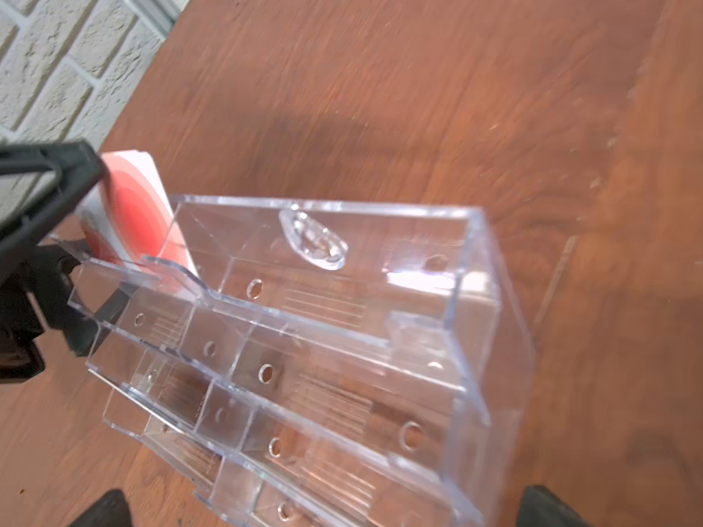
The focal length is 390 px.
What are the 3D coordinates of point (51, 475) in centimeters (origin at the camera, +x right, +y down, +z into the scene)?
(-21.6, 14.3, 26.0)

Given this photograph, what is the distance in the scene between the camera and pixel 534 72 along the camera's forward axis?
0.690 feet

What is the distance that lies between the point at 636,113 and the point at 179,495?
277 millimetres

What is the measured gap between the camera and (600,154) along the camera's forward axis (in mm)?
176

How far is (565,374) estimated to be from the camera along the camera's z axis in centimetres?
14.7

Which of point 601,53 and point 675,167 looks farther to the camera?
point 601,53

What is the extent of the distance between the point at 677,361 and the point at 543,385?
0.040m

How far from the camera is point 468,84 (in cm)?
22.7

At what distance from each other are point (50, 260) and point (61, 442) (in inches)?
5.47

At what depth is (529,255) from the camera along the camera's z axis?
17.1 cm

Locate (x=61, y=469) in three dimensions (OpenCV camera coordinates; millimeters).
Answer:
(-206, 137, 257)

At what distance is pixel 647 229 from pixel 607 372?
5.4 centimetres

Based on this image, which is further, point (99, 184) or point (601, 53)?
point (601, 53)

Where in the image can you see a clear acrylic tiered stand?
(332, 368)

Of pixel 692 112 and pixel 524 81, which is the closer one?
pixel 692 112

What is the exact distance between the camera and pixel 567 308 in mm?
156

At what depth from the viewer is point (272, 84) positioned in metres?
0.330

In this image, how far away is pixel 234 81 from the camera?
366mm
